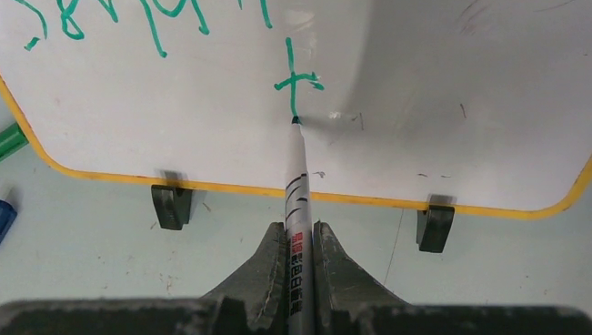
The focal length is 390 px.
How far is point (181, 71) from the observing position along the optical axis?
0.184m

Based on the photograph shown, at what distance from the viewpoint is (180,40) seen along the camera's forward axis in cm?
17.4

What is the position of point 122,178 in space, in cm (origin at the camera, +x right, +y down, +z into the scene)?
(-10.3, 0.7, 23.4)

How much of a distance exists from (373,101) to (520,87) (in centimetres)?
6.0

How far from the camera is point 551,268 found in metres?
0.220

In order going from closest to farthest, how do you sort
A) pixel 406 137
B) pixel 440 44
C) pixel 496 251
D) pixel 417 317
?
pixel 417 317 → pixel 440 44 → pixel 406 137 → pixel 496 251

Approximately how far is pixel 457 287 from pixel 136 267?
19.9cm

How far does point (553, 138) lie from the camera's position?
17.2 cm

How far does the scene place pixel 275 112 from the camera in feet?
0.618

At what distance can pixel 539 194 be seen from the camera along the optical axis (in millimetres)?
191

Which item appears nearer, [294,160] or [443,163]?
[294,160]

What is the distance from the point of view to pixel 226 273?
24.1 cm

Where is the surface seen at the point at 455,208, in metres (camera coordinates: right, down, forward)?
(0.085, 0.022, 0.206)

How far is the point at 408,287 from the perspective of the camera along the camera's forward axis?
228 mm

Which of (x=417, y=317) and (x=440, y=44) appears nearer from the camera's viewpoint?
(x=417, y=317)

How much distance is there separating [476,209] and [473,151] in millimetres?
38

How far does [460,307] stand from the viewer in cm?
3.4

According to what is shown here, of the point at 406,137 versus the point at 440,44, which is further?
the point at 406,137

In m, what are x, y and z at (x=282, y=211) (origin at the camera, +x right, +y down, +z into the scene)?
(-0.008, 0.027, 0.242)

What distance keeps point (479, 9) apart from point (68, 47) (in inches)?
7.03

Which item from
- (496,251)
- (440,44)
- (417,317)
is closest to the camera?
(417,317)

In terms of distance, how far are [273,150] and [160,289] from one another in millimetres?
120

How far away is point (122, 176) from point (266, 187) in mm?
88
